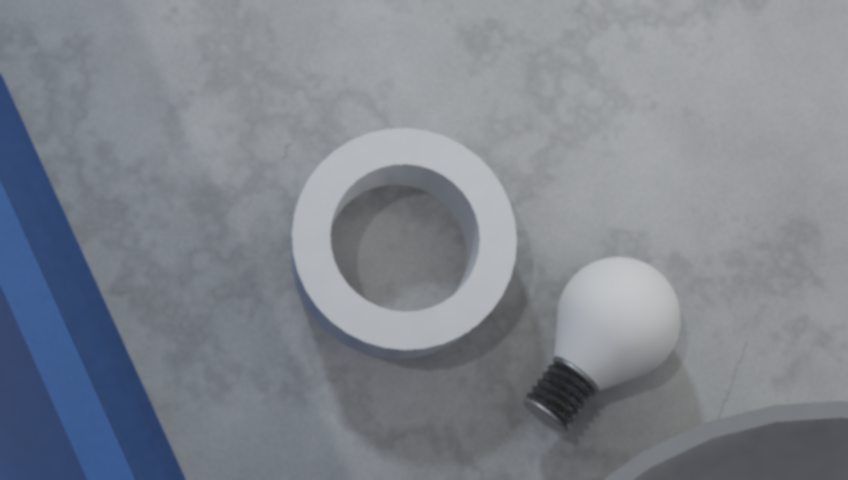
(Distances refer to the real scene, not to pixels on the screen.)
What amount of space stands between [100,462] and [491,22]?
0.175m

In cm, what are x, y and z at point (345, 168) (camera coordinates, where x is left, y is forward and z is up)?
(1.7, 27.9, 1.5)

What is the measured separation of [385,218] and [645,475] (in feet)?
0.287

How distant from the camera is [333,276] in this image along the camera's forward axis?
274 millimetres

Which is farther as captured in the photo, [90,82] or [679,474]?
[90,82]

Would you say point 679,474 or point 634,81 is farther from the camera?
point 634,81

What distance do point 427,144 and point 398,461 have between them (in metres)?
0.070

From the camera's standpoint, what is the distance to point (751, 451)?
256mm

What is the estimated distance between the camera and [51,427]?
277 mm

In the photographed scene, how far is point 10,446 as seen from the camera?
27.6cm

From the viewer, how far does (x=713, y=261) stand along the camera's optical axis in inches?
12.01

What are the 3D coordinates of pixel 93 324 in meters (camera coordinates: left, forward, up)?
(0.055, 0.218, -0.014)

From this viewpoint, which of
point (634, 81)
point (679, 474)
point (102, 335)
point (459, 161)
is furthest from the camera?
point (634, 81)

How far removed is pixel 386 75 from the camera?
0.998 ft

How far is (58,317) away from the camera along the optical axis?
16.7 centimetres

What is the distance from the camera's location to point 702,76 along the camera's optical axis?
0.313 meters

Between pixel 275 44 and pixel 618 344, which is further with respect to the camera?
pixel 275 44

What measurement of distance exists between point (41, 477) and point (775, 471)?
15.2 centimetres

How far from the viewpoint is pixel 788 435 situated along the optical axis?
0.819ft

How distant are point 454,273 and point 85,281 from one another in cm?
8.6

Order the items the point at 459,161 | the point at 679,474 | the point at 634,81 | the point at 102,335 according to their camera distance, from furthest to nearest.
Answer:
the point at 634,81
the point at 459,161
the point at 679,474
the point at 102,335

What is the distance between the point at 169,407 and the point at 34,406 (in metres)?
0.028

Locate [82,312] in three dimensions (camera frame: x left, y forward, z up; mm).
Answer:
(54, 206, -11)
